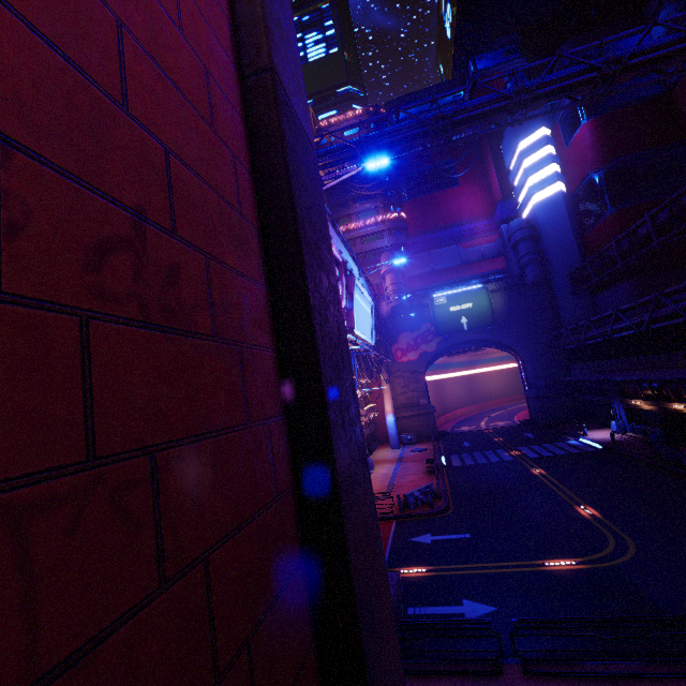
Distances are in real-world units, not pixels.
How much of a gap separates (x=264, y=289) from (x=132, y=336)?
139cm

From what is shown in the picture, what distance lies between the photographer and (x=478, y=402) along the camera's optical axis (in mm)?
72312

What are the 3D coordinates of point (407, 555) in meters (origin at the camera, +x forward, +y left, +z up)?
(15.72, -2.97, -9.75)

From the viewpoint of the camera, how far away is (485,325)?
1737 inches

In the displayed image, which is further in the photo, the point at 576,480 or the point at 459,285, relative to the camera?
the point at 459,285

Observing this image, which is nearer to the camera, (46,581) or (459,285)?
(46,581)

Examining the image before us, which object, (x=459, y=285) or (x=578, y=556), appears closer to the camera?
(x=578, y=556)

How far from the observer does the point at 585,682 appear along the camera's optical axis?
8.01 m

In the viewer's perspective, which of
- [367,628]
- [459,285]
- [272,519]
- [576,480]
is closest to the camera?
[272,519]

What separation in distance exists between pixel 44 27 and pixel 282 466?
7.86 ft

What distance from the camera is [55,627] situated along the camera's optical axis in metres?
0.92

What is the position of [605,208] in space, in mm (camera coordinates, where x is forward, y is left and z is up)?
(35406, -27053, 13886)

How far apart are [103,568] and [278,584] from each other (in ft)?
4.14

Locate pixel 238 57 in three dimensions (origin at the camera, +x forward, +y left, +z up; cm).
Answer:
(308, 94, 257)

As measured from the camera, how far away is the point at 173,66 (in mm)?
2018

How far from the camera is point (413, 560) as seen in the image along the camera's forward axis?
15258mm

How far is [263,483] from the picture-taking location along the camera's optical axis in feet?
6.85

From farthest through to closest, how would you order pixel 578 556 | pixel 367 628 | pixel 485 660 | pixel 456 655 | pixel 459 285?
pixel 459 285, pixel 578 556, pixel 456 655, pixel 485 660, pixel 367 628

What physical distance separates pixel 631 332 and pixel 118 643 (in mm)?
33059

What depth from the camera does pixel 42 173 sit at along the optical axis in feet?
3.68

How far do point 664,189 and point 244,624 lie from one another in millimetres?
47772

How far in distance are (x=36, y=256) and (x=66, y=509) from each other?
77 cm

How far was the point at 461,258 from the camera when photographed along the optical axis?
4778 centimetres
